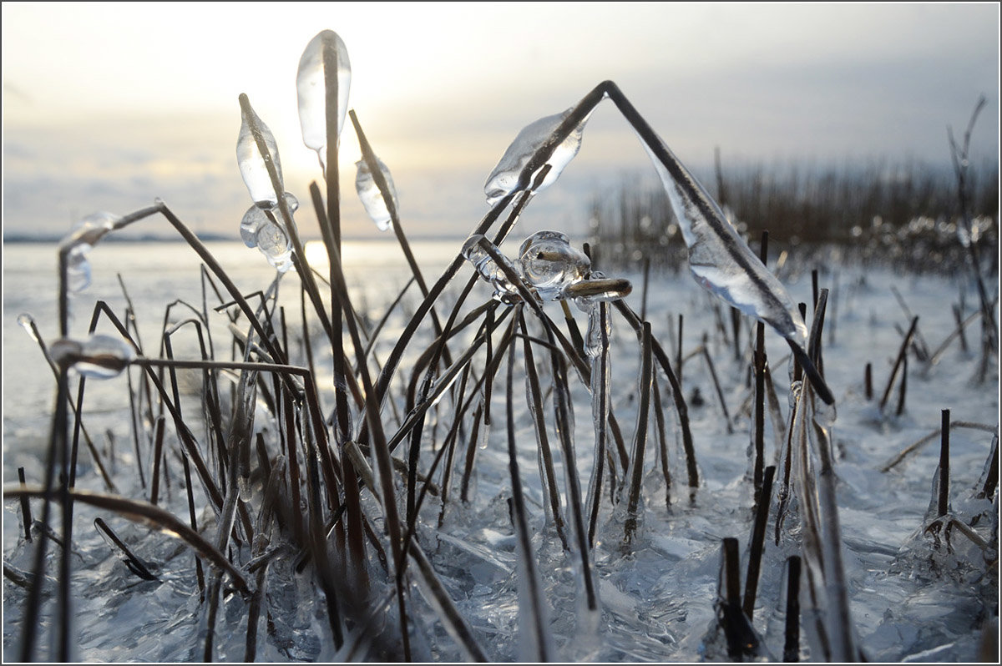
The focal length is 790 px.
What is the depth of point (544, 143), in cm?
33.1
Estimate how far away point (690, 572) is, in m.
0.434
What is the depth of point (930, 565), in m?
0.418
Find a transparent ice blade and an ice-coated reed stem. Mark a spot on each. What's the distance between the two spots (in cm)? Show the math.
Transparent ice blade: at (526, 152), depth ≈ 33.3 cm
Ice-coated reed stem: at (640, 436), depth ≈ 43.9 cm
Gap across the image ≈ 14.9 cm
Depth gap = 43.9 - 33.3 = 10.6 cm
Straight-line distance = √(gap across the image² + depth gap²) = √(14.9² + 10.6²) = 18.3 cm
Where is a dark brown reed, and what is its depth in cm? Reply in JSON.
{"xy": [544, 439], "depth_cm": 39.4}
